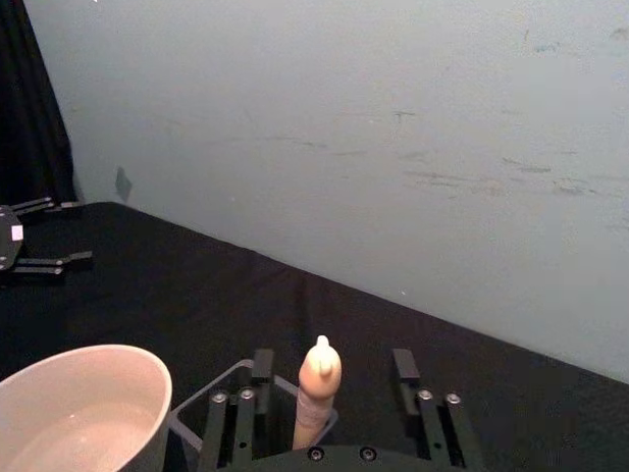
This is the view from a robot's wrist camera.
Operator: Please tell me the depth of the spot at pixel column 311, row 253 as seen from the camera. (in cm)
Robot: Roughly 54.7 centimetres.
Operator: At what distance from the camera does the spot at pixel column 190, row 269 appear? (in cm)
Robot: Looks like 56.9 centimetres.
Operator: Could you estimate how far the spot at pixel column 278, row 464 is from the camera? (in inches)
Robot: The depth is 3.8 inches.
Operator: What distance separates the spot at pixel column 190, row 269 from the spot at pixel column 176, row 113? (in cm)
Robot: It's about 24.7 centimetres.
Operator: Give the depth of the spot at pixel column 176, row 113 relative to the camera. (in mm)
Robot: The camera is 623 millimetres from the spot at pixel column 176, row 113.
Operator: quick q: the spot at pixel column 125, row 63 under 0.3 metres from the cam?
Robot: no
